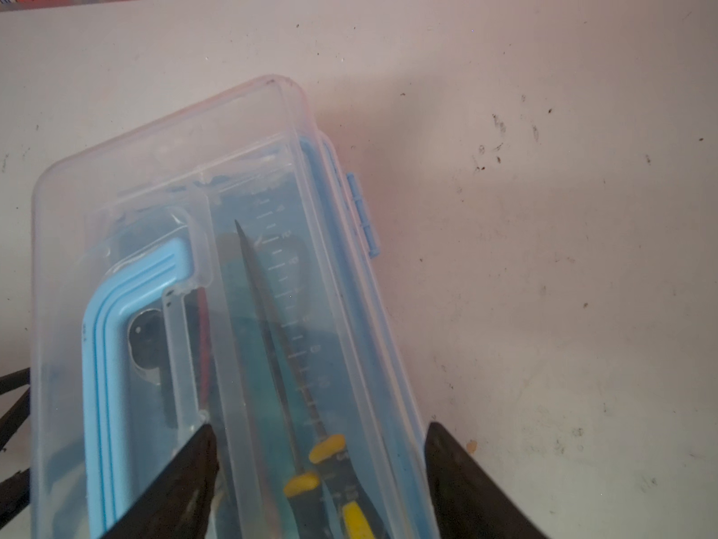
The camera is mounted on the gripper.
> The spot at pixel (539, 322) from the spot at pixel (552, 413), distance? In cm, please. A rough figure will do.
roughly 5 cm
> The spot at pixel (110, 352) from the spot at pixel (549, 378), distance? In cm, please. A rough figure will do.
roughly 25 cm
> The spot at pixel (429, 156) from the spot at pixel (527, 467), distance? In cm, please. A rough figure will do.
roughly 21 cm
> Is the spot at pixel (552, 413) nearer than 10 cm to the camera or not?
no
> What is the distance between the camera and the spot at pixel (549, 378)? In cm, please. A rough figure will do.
roughly 22 cm
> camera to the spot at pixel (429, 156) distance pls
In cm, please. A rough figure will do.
roughly 26 cm
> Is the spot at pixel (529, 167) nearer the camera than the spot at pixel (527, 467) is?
no
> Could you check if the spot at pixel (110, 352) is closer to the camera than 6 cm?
no
